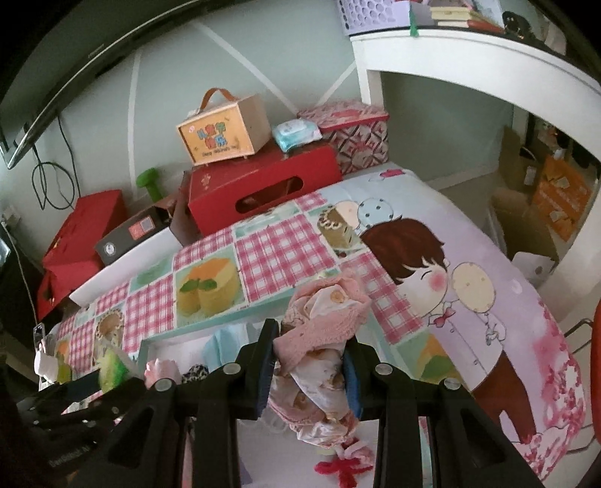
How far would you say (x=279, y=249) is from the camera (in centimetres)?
33.6

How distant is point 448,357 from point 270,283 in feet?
0.765

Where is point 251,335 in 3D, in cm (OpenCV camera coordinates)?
(-5.4, 7.1, 22.1)

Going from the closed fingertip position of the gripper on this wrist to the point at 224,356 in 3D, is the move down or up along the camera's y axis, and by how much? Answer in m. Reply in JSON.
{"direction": "down", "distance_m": 0.055}

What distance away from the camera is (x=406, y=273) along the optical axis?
26.1 centimetres

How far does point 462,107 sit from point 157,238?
1.268m

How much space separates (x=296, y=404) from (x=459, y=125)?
122.5 centimetres

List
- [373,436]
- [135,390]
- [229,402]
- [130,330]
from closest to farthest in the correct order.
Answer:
1. [229,402]
2. [135,390]
3. [373,436]
4. [130,330]

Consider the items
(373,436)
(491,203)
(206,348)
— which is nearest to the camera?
(373,436)

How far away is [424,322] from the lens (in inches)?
8.57

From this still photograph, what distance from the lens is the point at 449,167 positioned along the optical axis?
91.1 centimetres

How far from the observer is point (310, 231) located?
34.4cm

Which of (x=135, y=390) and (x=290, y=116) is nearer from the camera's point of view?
(x=135, y=390)

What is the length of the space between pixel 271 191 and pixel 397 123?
24.11 inches

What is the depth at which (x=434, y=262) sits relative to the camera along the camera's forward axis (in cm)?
25.4

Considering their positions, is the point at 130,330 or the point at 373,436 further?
the point at 130,330

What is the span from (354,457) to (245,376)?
147 mm

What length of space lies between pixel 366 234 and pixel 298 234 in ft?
0.332

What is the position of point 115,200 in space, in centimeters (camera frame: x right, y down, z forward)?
(-53.9, -18.3, 47.6)

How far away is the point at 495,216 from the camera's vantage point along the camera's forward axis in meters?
0.336

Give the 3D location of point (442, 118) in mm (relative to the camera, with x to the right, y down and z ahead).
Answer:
(596, -637, 718)

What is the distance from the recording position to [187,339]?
0.863 feet

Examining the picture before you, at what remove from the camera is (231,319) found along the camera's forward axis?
0.253m

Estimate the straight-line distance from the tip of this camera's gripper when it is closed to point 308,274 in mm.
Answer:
169

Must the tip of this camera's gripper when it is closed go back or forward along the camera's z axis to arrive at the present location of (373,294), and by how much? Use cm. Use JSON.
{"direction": "forward", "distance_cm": 13.0}

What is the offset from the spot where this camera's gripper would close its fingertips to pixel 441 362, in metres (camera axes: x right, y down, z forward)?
(0.135, 0.061, 0.056)
